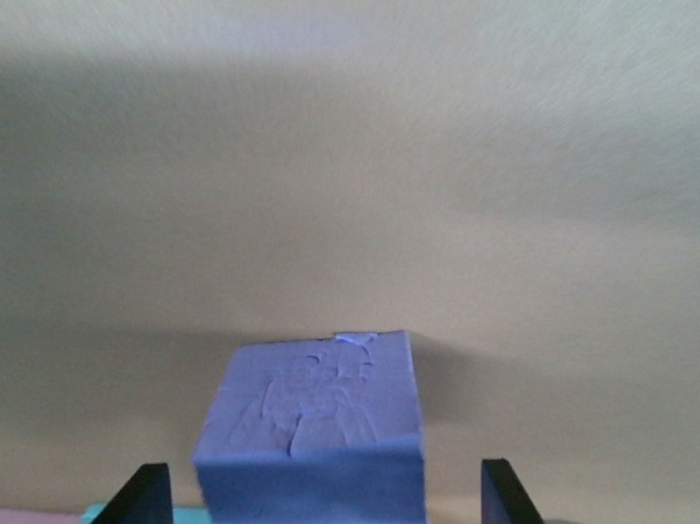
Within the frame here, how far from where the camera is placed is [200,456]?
0.459 feet

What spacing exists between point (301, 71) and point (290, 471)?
115mm

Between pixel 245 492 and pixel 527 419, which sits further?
pixel 527 419

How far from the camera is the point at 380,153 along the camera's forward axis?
16.9 cm

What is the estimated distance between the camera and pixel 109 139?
17.1cm

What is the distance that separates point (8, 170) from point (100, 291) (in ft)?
0.162

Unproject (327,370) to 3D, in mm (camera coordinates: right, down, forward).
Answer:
(-7, 35, 171)

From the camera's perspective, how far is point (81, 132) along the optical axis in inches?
6.74

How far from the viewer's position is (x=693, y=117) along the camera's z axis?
6.31 inches

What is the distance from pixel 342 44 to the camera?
0.517ft

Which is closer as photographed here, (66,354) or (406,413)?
(406,413)

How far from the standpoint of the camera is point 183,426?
21.0 centimetres

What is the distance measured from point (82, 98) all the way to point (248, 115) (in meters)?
0.052

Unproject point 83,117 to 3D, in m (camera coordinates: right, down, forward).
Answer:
(-0.084, -0.046, 0.169)

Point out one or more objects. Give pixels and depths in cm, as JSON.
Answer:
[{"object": "purple block", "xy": [317, 470], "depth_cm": 13.7}]

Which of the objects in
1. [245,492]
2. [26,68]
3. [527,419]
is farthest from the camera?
[527,419]

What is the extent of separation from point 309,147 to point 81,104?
0.240 feet

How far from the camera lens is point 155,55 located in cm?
16.1
